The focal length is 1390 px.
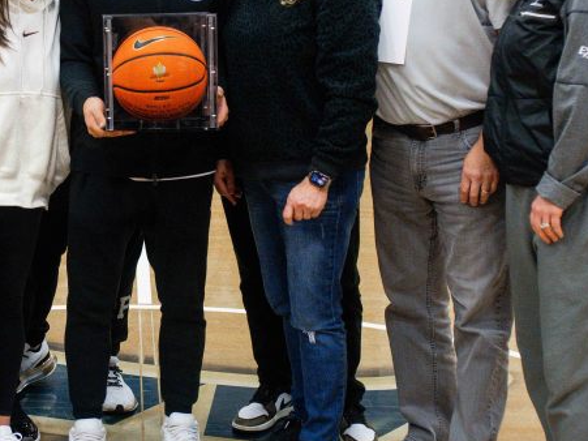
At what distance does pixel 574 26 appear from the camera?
317 centimetres

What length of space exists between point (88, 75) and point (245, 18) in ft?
1.44

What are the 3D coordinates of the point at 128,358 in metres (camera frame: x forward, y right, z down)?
(4.80, -0.57, 0.48)

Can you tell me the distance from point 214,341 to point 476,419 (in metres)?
1.56

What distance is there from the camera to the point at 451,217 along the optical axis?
11.9 feet

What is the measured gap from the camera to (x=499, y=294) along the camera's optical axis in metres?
3.64

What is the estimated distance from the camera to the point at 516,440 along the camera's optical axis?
427cm

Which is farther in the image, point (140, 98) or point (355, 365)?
point (355, 365)

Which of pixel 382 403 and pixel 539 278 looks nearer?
pixel 539 278

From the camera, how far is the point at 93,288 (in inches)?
146

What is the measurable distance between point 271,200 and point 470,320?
1.93 feet

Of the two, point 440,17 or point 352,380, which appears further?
point 352,380

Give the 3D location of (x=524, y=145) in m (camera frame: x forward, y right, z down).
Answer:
(3.31, 0.53, -0.18)

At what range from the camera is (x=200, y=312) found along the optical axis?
12.6 feet

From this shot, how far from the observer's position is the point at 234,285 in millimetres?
5786

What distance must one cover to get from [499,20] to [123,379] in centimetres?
179

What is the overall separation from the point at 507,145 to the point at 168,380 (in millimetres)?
1160

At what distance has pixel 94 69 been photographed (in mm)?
3615

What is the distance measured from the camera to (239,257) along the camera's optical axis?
13.4ft

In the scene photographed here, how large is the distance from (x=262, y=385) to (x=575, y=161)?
1.46 metres

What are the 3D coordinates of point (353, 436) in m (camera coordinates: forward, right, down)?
(4.09, 0.17, 0.62)
